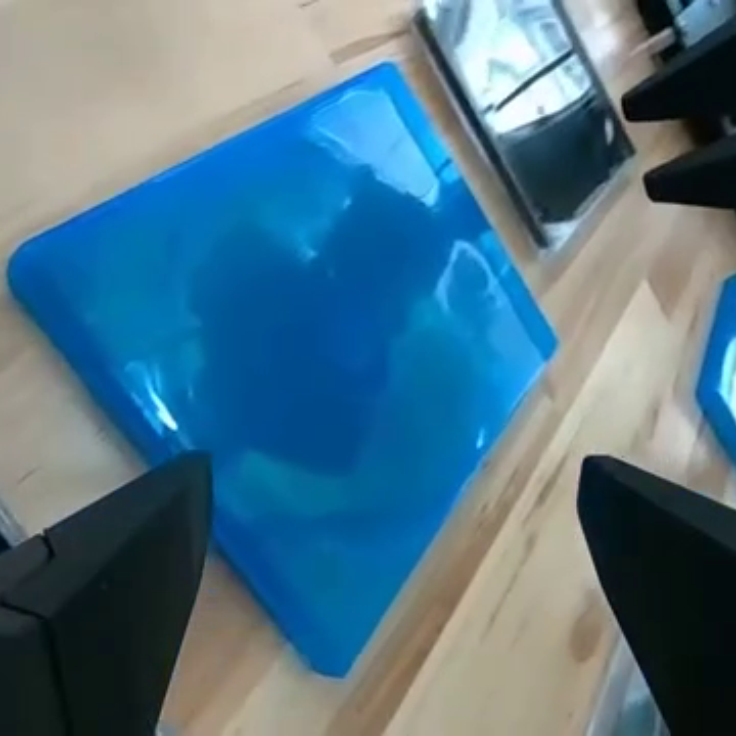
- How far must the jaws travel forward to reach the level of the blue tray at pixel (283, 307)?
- 9.2 cm
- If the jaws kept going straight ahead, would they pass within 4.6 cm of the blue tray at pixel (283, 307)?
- Yes
